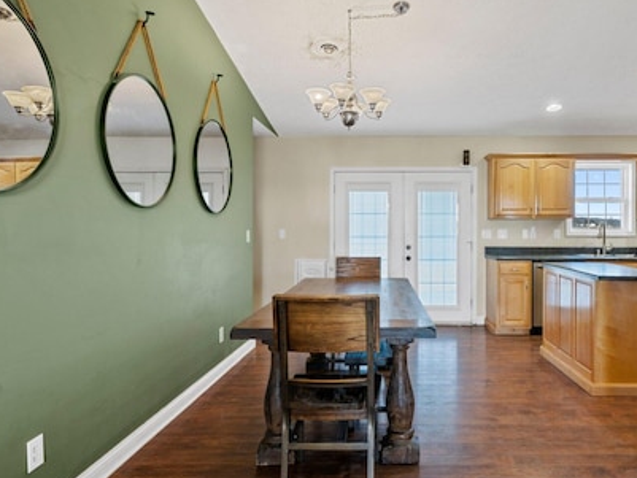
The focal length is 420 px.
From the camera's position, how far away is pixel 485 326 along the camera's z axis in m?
4.92

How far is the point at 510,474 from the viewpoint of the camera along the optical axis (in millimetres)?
1895

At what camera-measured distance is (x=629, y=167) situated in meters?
4.60

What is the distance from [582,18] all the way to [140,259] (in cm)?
347

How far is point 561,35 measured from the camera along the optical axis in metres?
3.04

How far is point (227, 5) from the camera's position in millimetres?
3191

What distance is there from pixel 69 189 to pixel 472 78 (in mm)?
3356

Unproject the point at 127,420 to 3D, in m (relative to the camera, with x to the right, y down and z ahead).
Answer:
(-0.96, 0.94, 2.40)

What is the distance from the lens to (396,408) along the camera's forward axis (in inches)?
82.6

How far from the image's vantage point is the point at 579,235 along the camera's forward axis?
4773 millimetres

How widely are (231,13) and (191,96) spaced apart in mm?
727

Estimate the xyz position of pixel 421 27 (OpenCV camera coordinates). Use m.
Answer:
(0.83, -1.66, 3.14)

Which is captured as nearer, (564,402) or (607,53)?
(564,402)

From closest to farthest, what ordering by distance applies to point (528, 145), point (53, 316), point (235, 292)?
point (53, 316), point (235, 292), point (528, 145)

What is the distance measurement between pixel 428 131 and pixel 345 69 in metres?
1.58

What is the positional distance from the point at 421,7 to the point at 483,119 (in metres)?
2.01

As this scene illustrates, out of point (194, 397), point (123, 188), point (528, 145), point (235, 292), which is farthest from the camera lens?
point (528, 145)

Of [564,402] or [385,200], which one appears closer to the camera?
[564,402]

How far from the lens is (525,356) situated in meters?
3.66

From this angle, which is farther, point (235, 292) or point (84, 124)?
point (235, 292)

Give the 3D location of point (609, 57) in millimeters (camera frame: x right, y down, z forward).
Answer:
(2539, -1584, 3224)

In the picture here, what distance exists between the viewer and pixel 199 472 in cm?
217

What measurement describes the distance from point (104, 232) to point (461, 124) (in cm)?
391
